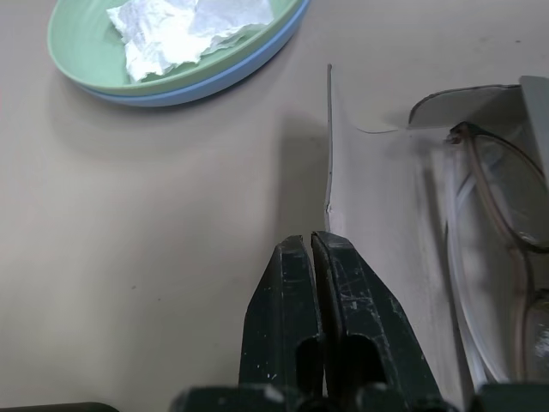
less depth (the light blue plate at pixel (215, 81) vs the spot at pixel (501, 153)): the spot at pixel (501, 153)
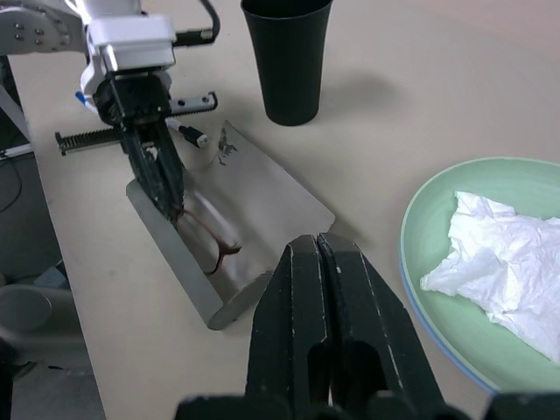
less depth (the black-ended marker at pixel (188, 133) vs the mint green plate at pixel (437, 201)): the mint green plate
